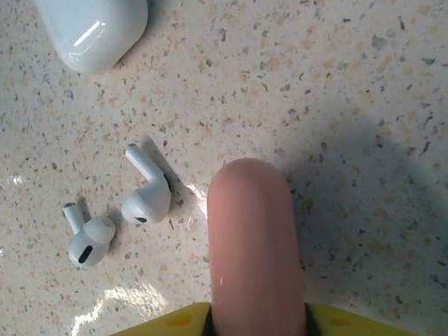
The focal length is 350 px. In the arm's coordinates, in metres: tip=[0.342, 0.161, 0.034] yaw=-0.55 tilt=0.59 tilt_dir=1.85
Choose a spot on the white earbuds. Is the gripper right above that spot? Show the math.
White earbuds: pixel (145, 198)
Spot straight below the gripper: (260, 321)
Gap right in the image ≈ -0.054 m
Gap up in the image ≈ 0.030 m
Image right, in the arm's axes = (cos(yaw), sin(yaw)) = (cos(-0.55), sin(-0.55)) = (0.853, -0.523)
Image up, in the arm's axes = (-sin(yaw), cos(yaw)) = (0.523, 0.853)
Move = gap right × image right + gap up × image up = -0.054 × (0.853, -0.523) + 0.030 × (0.523, 0.853) = (-0.030, 0.054) m
New position = tip + move = (0.342, 0.161) + (-0.030, 0.054) = (0.312, 0.215) m
Distance to move = √((-0.030)² + 0.054²) = 0.062 m
Lined up (within 0.02 m)? 0.062 ≥ 0.02, so no
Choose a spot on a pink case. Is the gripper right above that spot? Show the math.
Pink case: pixel (254, 243)
Spot straight below the gripper: (260, 321)
Gap right in the image ≈ 0.006 m
Gap up in the image ≈ 0.025 m
Image right, in the arm's axes = (cos(yaw), sin(yaw)) = (cos(-0.55), sin(-0.55)) = (0.853, -0.523)
Image up, in the arm's axes = (-sin(yaw), cos(yaw)) = (0.523, 0.853)
Move = gap right × image right + gap up × image up = 0.006 × (0.853, -0.523) + 0.025 × (0.523, 0.853) = (0.018, 0.018) m
New position = tip + move = (0.342, 0.161) + (0.018, 0.018) = (0.360, 0.179) m
Distance to move = √(0.018² + 0.018²) = 0.025 m
Lined up (within 0.02 m)? 0.025 ≥ 0.02, so no
